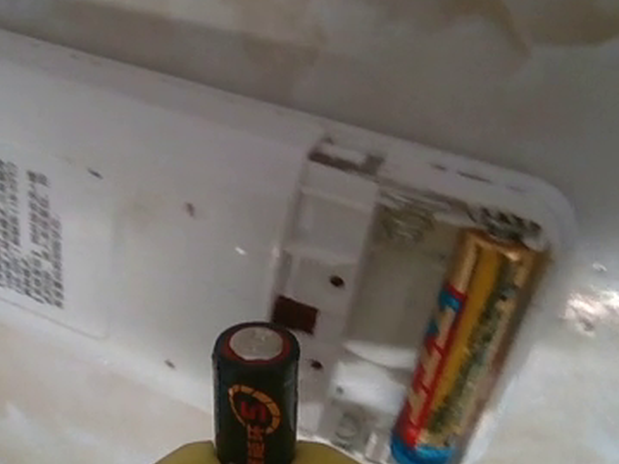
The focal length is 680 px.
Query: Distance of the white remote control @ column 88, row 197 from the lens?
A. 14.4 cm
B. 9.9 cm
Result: B
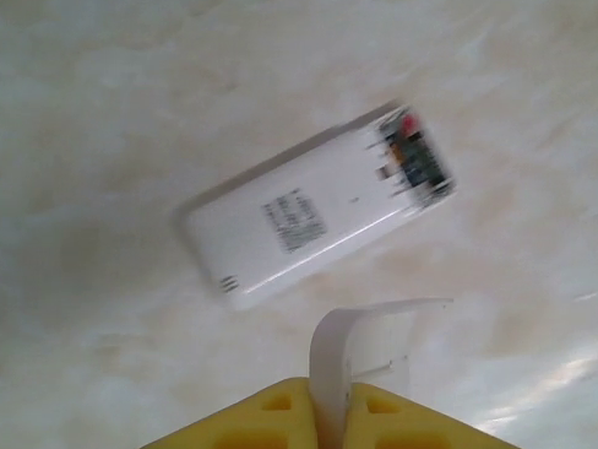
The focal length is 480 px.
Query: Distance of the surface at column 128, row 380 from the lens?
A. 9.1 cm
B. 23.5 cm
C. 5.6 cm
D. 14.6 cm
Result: B
